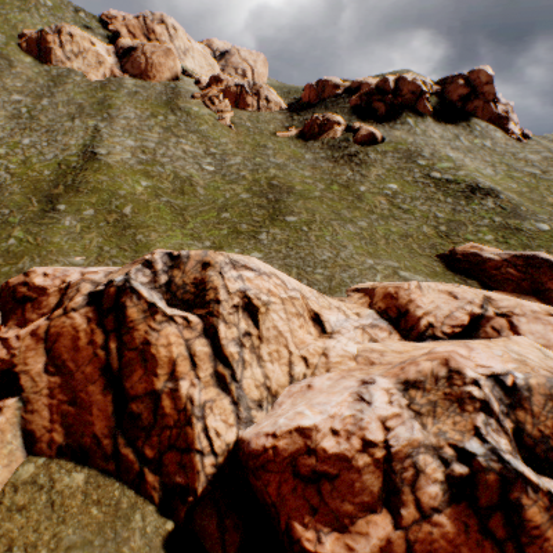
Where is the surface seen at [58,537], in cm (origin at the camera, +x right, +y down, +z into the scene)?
(-845, 1007, 1640)

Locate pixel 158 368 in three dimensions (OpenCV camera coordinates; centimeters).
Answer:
(-552, 425, 2008)

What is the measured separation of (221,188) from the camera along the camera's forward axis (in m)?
46.8

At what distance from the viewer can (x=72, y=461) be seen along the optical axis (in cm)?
1926

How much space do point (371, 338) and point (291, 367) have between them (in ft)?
20.7

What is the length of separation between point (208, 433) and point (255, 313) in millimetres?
6678

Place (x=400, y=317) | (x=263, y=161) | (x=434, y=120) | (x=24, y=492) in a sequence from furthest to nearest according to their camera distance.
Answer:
1. (x=434, y=120)
2. (x=263, y=161)
3. (x=400, y=317)
4. (x=24, y=492)

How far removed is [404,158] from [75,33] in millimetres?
54720

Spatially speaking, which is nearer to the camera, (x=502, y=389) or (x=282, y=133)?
(x=502, y=389)

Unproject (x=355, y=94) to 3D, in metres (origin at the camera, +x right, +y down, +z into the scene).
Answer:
(11.69, -27.33, 67.91)

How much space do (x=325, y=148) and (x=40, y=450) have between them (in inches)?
1916

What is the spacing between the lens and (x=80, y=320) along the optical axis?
2161cm

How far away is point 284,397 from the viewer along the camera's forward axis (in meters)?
22.0

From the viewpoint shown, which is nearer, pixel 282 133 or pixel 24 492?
pixel 24 492

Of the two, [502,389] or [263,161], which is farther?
[263,161]

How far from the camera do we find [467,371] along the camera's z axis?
756 inches

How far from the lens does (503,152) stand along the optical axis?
2335 inches

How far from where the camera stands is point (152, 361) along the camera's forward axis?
2020cm

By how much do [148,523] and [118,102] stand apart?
56.1 m

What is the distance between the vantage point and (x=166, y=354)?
20389 mm

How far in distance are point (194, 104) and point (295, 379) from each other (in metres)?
52.0

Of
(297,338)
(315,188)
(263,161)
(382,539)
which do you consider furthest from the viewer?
(263,161)

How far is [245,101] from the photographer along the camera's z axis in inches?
2747
